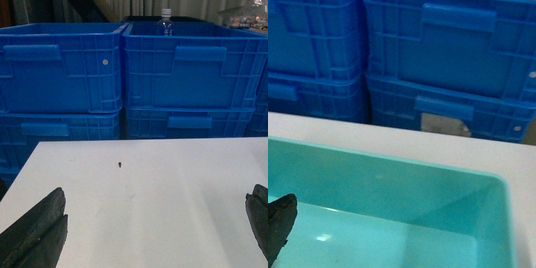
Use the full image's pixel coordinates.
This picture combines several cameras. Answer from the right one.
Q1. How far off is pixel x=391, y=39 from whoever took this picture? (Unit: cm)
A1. 47.7

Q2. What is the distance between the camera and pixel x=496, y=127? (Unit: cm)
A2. 53.8

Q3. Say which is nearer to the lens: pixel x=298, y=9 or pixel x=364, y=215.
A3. pixel x=364, y=215

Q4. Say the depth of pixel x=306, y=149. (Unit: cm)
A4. 27.4

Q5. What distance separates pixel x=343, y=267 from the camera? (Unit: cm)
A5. 28.9

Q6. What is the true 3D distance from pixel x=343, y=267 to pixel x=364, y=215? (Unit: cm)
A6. 5.9

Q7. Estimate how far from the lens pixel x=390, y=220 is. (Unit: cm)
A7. 32.3

